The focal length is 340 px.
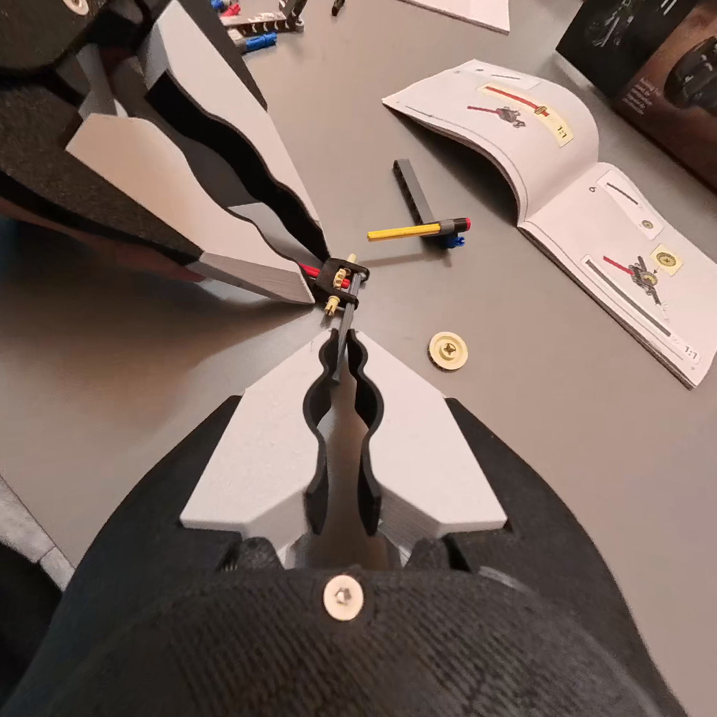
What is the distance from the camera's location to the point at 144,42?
10.4cm

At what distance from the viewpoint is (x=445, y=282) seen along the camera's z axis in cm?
19.3

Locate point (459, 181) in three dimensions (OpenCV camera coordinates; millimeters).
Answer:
(64, -114, 223)

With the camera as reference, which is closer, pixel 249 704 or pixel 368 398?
pixel 249 704

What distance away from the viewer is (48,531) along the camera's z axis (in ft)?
0.378

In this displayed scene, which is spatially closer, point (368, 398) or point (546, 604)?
point (546, 604)

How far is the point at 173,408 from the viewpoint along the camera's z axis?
0.456 ft

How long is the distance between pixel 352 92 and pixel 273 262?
174 millimetres

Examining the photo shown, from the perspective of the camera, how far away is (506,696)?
4.1cm

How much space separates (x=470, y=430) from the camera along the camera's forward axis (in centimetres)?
8.5

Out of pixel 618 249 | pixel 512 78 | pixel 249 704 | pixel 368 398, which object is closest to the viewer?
pixel 249 704

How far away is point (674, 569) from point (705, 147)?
0.293 m

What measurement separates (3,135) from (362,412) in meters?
0.113

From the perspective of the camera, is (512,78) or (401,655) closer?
(401,655)

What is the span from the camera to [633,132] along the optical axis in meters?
0.284

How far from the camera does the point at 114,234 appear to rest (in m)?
0.093

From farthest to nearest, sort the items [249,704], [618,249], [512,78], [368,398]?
1. [512,78]
2. [618,249]
3. [368,398]
4. [249,704]

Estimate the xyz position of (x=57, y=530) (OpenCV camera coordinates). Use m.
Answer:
(-0.109, 0.062, 0.116)

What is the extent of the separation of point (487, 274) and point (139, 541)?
7.89 inches

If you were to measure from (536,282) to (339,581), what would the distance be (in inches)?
8.12

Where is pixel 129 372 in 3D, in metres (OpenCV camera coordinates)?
(-0.099, 0.006, 0.140)

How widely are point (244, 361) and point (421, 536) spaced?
4.47 inches

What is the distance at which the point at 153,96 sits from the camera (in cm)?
10.9
